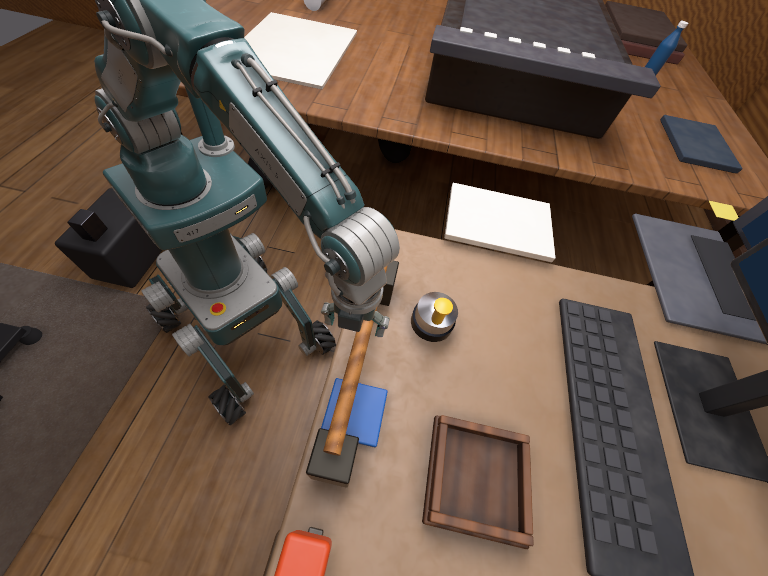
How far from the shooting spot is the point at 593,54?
109.8 centimetres

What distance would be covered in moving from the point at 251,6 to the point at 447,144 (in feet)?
4.30

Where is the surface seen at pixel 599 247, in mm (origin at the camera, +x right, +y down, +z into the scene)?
(1293, -243, 2050)

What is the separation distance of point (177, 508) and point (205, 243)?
3.023 ft

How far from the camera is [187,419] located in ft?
4.29

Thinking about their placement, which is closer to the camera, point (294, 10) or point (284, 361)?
point (284, 361)

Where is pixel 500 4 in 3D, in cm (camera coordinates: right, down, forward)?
(44.7, -108.8, 131.1)

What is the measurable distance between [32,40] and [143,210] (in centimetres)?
340.0

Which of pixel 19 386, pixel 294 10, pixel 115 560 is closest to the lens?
pixel 115 560

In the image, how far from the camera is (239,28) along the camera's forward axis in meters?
0.35

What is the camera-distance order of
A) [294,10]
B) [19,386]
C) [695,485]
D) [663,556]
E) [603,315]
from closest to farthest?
[663,556] → [695,485] → [603,315] → [19,386] → [294,10]

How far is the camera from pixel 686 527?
0.62 meters

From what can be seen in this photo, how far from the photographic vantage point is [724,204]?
1.17m

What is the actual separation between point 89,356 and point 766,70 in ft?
13.59

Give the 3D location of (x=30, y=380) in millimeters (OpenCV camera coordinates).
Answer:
(-1365, 357, 1319)

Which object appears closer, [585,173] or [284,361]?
[585,173]

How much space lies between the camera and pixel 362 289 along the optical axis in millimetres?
412

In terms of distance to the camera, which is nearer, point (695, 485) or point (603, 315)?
point (695, 485)

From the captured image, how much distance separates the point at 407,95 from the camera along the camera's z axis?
1.35m

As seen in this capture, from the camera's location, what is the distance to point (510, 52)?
105.3 centimetres

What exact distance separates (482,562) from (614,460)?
0.31 metres

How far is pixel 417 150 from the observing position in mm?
2395

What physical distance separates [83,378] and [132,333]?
0.741 ft
